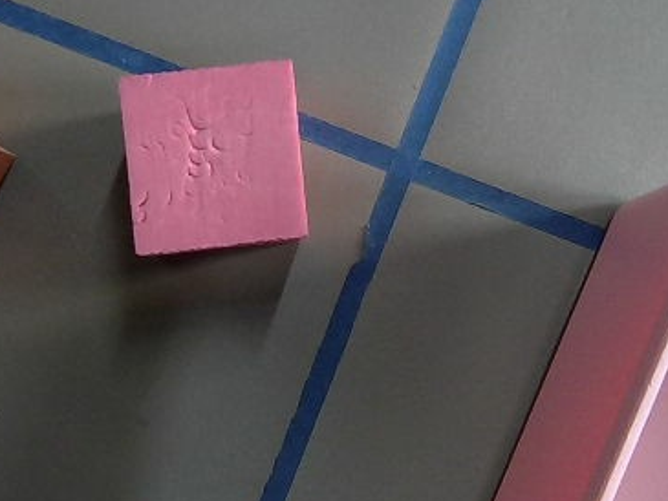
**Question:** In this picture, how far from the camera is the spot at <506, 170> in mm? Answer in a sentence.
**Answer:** The spot at <506, 170> appears at a camera distance of 361 mm.

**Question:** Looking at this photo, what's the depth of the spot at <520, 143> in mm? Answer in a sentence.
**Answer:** In this image, the depth of the spot at <520, 143> is roughly 361 mm.

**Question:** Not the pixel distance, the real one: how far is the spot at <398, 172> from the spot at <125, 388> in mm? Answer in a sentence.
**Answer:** The vector from the spot at <398, 172> to the spot at <125, 388> has a length of 145 mm.

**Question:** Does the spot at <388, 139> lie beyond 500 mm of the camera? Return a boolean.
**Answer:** false

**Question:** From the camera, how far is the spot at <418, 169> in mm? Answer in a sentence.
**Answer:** Looking through the camera, the spot at <418, 169> is about 357 mm away.

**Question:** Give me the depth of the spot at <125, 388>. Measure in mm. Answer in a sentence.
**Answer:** The spot at <125, 388> sits 345 mm from the camera.

